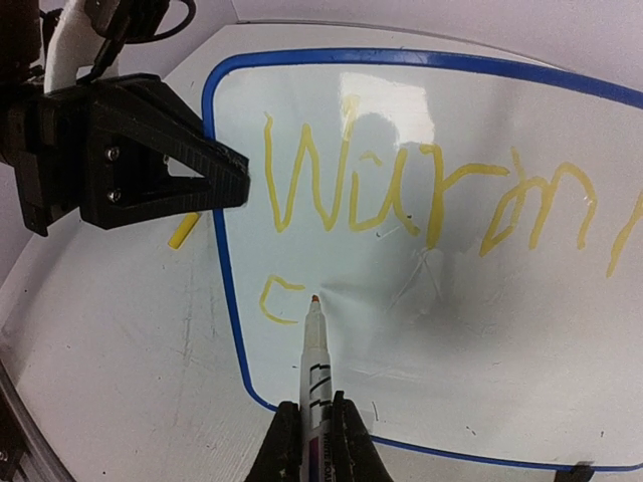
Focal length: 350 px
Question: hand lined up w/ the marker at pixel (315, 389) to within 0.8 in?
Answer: yes

